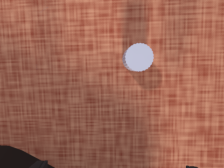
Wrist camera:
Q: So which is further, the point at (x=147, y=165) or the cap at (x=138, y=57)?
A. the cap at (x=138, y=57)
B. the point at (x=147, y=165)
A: B
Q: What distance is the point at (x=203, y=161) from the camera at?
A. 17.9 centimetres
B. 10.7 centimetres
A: A
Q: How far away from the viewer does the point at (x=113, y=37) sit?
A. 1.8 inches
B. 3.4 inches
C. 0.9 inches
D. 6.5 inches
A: D
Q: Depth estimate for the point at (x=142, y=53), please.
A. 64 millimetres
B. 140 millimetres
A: B
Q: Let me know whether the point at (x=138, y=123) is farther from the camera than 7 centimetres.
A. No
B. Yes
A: B
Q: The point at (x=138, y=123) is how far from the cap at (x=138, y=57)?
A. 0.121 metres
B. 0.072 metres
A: B
